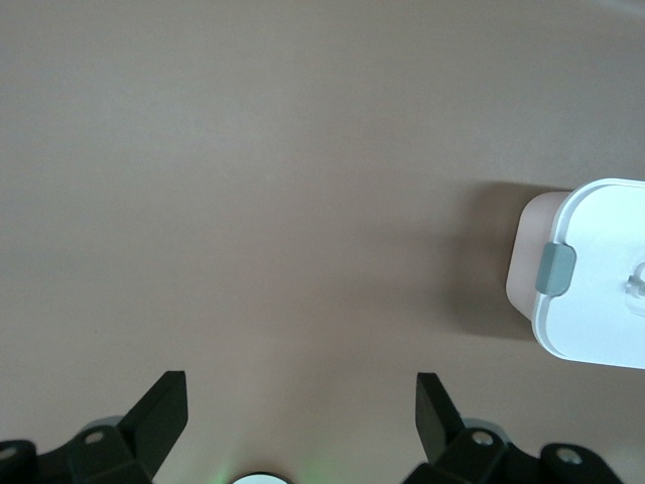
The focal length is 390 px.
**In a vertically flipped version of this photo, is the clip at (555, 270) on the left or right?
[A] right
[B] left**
A

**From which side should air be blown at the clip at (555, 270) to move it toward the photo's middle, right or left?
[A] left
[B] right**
B

